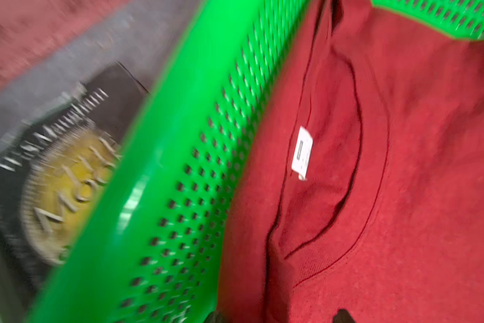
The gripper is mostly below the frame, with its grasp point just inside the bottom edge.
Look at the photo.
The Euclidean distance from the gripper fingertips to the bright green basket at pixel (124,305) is 59 mm.
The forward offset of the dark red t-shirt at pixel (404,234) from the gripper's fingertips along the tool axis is 69 mm.
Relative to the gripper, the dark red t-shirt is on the right.
